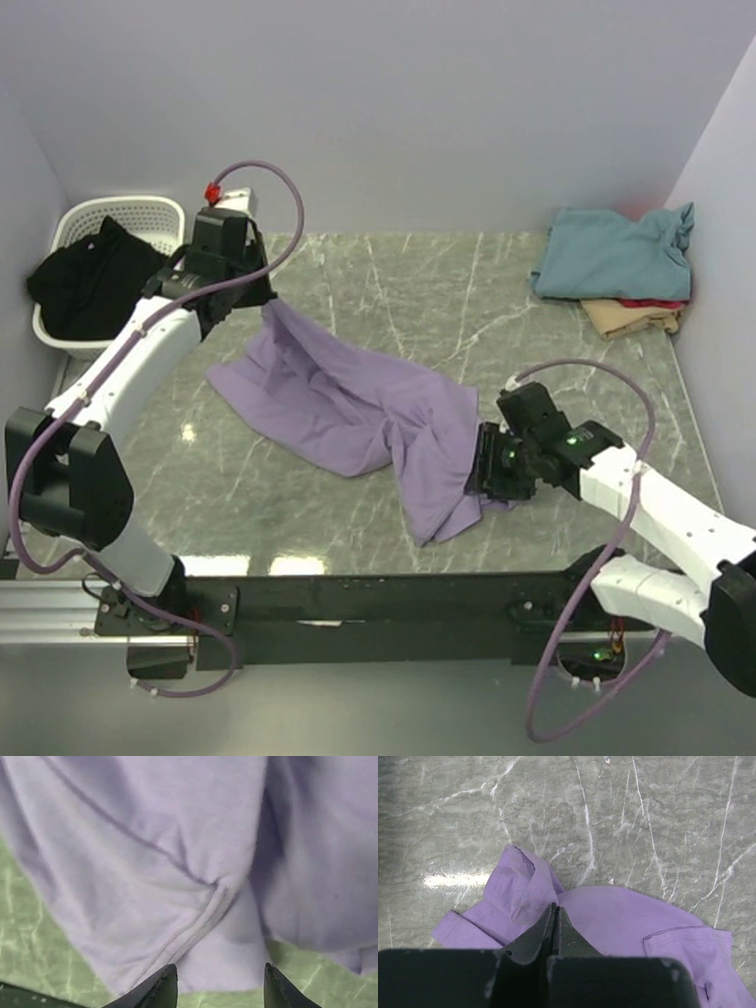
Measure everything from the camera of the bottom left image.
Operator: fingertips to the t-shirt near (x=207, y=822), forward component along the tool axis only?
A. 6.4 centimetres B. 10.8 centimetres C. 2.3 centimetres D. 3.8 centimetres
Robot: D
